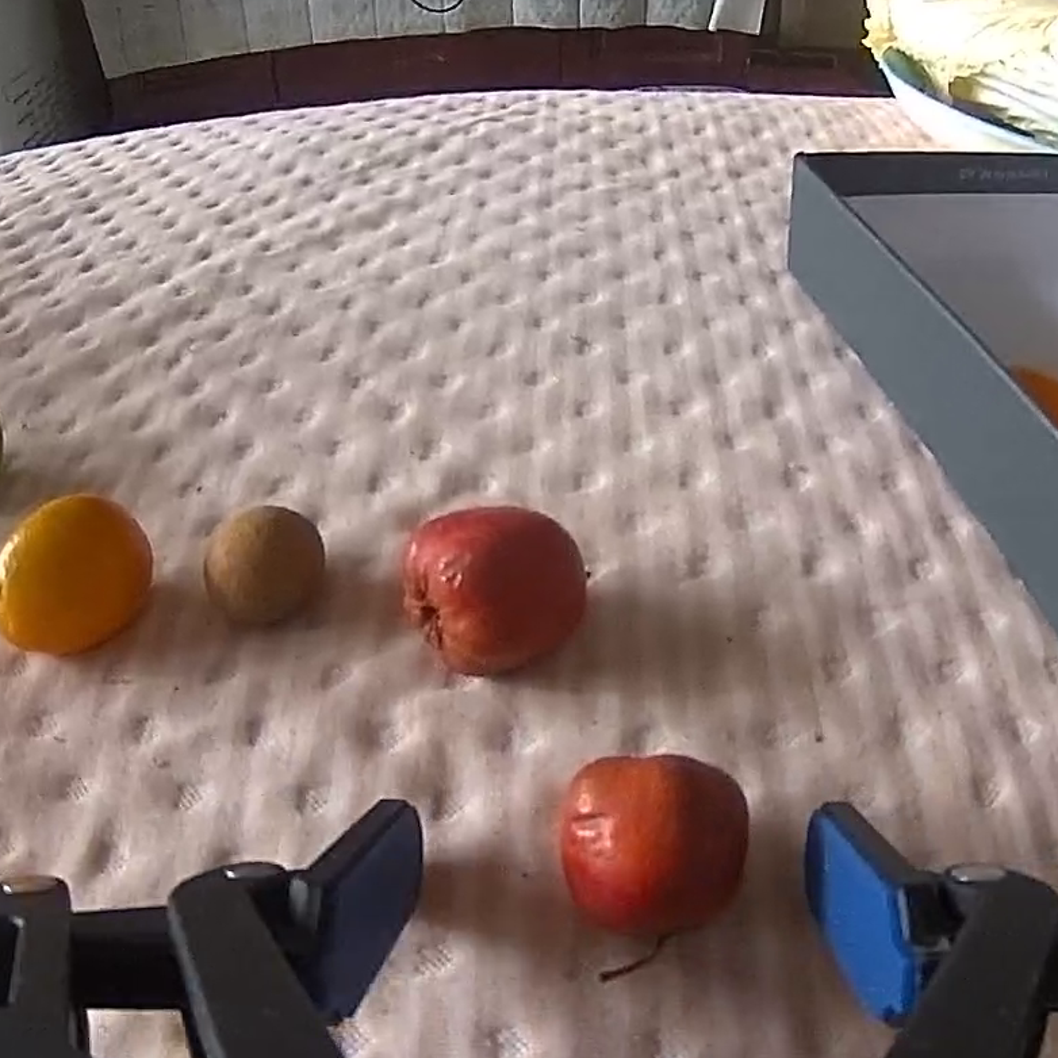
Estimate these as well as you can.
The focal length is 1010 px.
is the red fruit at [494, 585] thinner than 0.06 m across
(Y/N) Y
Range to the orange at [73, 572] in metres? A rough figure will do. Depth: 0.19 m.
